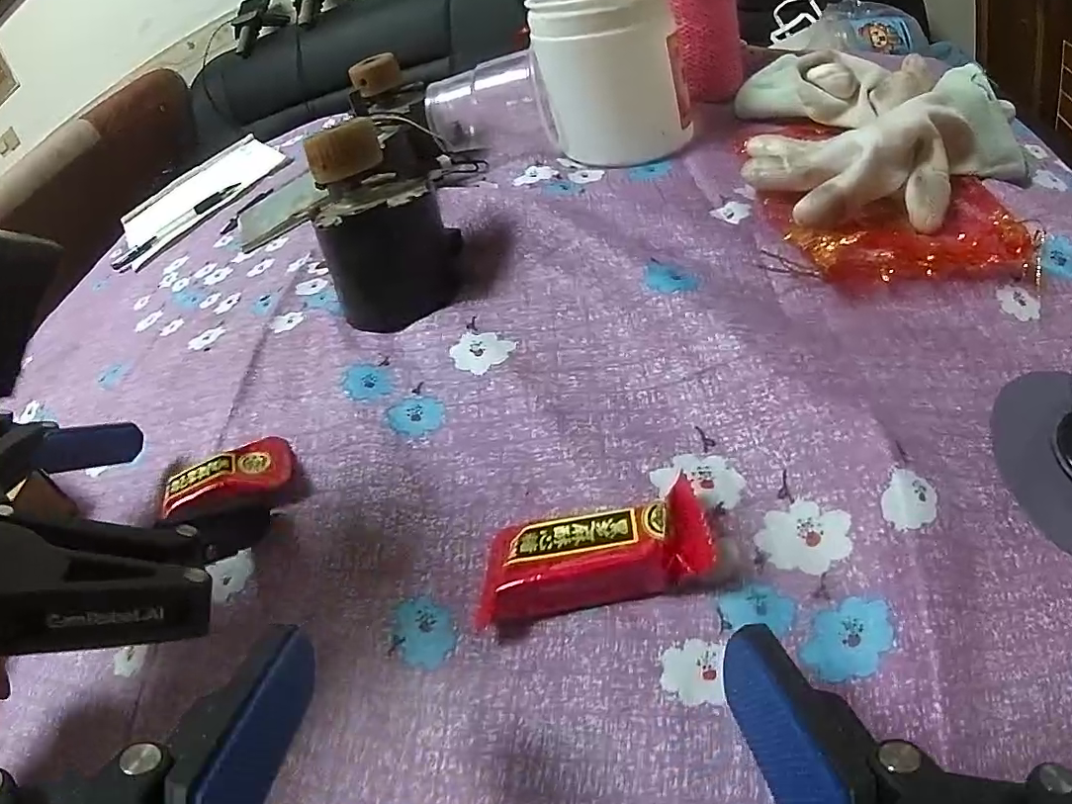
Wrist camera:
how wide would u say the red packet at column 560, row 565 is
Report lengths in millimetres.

Around 26 millimetres, I'd say.

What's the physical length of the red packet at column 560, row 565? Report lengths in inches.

Maybe 2.4 inches.

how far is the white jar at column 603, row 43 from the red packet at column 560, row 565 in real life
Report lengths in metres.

roughly 0.271 metres

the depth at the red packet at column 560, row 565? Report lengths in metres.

0.157 metres from the camera.

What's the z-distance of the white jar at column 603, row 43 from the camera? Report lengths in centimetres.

Roughly 26.2 centimetres from the viewpoint.

